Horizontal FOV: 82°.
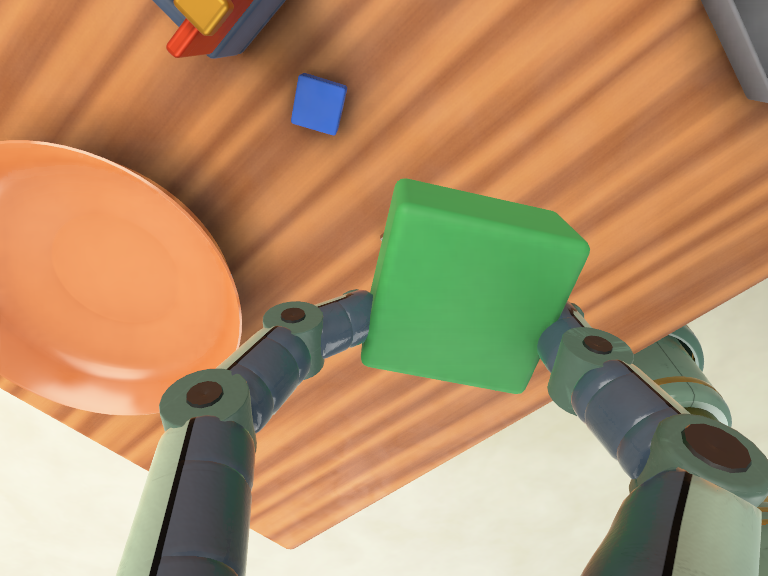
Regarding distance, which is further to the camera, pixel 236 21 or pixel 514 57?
pixel 514 57

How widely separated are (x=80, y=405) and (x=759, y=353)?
1896mm

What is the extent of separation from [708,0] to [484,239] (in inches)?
14.08

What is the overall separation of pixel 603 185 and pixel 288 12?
0.931 ft

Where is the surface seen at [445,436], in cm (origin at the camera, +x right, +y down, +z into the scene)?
(7.4, 17.8, 53.1)

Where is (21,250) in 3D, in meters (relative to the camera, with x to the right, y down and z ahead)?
(-0.323, -0.033, 0.395)

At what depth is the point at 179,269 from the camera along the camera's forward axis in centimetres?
41.0

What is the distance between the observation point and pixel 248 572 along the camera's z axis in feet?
7.19

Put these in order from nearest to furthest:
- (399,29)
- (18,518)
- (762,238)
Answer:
(399,29), (762,238), (18,518)

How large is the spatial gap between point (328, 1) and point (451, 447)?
473 mm

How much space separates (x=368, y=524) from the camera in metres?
1.99

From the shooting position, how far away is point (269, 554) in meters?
2.11

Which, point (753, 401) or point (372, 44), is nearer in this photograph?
point (372, 44)

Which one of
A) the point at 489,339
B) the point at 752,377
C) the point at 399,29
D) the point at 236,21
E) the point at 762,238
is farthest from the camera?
the point at 752,377

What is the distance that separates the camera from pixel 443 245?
7.6 cm

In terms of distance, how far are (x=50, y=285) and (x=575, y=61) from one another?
0.49 meters

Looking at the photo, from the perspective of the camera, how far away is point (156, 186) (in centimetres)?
32.1

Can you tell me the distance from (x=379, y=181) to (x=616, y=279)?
24.5 centimetres

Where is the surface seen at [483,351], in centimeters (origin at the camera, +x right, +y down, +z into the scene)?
(1.9, 1.2, 8.6)

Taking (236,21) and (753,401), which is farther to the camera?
(753,401)

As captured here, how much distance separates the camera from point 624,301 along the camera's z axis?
1.427ft

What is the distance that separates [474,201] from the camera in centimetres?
8.4

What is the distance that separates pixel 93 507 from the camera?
6.350 feet
